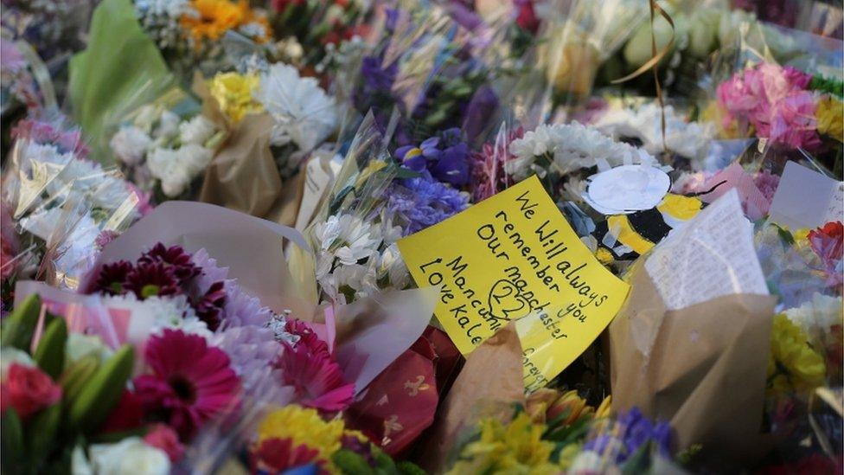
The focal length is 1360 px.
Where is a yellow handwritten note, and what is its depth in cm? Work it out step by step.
Position in the image: (516, 279)
Edge pixels: (428, 228), (604, 327)
Span in the image = √((604 - 428)² + (327 - 228)²) = 202 px
Real span ≈ 20.3 cm
Depth = focal length · real span / span in the image = 1360 · 20.3 / 202 = 136.7 cm
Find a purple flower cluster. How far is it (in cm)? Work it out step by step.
Position in the image: (164, 280)
Edge pixels: (102, 266), (225, 296)
Span in the image = √((225 - 102)² + (296 - 266)²) = 127 px
Real span ≈ 10.8 cm
Depth = focal length · real span / span in the image = 1360 · 10.8 / 127 = 115.7 cm
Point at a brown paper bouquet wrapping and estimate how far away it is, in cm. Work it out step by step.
Position in the image: (695, 368)
Edge pixels: (629, 295), (770, 447)
Span in the image = √((770 - 629)² + (447 - 295)²) = 207 px
Real span ≈ 17.7 cm
Depth = focal length · real span / span in the image = 1360 · 17.7 / 207 = 116.3 cm
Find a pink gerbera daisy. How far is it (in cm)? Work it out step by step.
Position in the image: (186, 381)
Edge pixels: (149, 339), (217, 415)
Span in the image = √((217 - 149)² + (415 - 339)²) = 102 px
Real span ≈ 8.1 cm
Depth = focal length · real span / span in the image = 1360 · 8.1 / 102 = 108.0 cm
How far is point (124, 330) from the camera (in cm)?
110.0
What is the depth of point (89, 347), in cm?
107.5
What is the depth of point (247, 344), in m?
1.157
